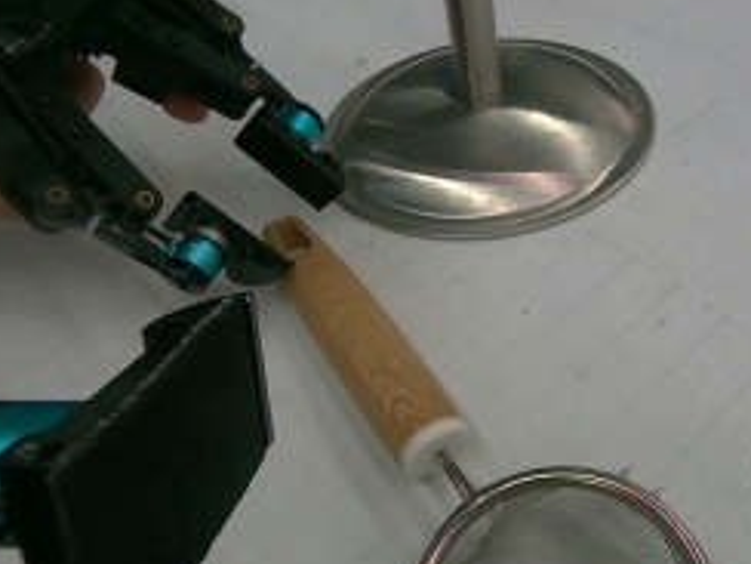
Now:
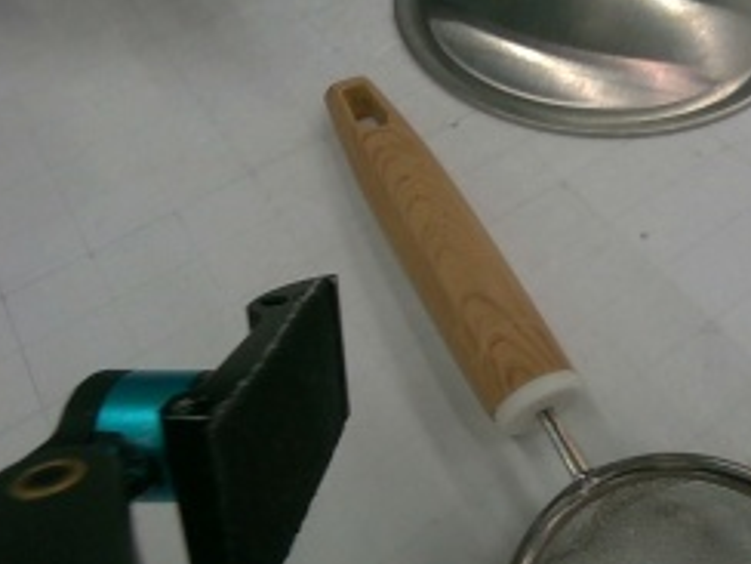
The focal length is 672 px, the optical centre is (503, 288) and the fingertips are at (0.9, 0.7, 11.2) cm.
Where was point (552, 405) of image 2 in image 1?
[445, 446]
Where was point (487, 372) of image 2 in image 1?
[391, 428]
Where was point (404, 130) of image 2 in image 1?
[325, 253]
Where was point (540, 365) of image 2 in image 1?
[431, 415]
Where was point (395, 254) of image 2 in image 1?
[321, 350]
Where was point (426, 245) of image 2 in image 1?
[341, 337]
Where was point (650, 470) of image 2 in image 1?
[524, 483]
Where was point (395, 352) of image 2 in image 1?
[326, 428]
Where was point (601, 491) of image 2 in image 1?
[487, 506]
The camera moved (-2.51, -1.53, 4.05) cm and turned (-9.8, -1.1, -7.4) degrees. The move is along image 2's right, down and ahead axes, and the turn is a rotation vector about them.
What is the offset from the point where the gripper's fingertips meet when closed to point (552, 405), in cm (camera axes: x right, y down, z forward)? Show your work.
Match in image 1: (445, 446)
Lens distortion: small
Without the rotation = (445, 446) rotated by (9.8, 1.1, 7.4) degrees = (447, 321)
Shift in x = 447 - 552 = -105 px
Pixels from centre = 447 - 503 = -56 px
Depth = (focal length * move right - pixels from centre * move ahead) / shift = (672 * (-2.51) - (-56) * 4.05) / (-105) = (-1686.72 - (-226.8)) / (-105) = -1459.92 / (-105) = 13.9 cm
Right of the camera = (x - centre x) * depth / focal length = (552 - 503) * 13.9 / 672 = 1.0 cm
Down from the camera = (y - centre y) * depth / focal length = (405 - 288) * 13.9 / 672 = 2.4 cm
Offset = (right, down, depth) - fingertips = (1.0, 2.4, 13.9) - (0.9, 0.7, 11.2) = (0.1, 1.7, 2.7) cm
Would closing now pinch that exact spot? no
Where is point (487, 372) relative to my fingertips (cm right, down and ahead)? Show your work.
Match in image 1: (391, 428)
Lens distortion: small
Without the rotation = (391, 428) rotated by (9.8, 1.1, 7.4) degrees = (397, 297)
Shift in x = 397 - 487 = -90 px
Pixels from centre = 397 - 503 = -106 px
Depth = (focal length * move right - pixels from centre * move ahead) / shift = (672 * (-2.51) - (-106) * 4.05) / (-90) = (-1686.72 - (-429.3)) / (-90) = -1257.42 / (-90) = 14.0 cm
Right of the camera = (x - centre x) * depth / focal length = (487 - 503) * 14.0 / 672 = -0.3 cm
Down from the camera = (y - centre y) * depth / focal length = (372 - 288) * 14.0 / 672 = 1.8 cm
Offset = (right, down, depth) - fingertips = (-0.3, 1.8, 14.0) - (0.9, 0.7, 11.2) = (-1.2, 1.1, 2.8) cm
Would closing now pinch that exact spot? no
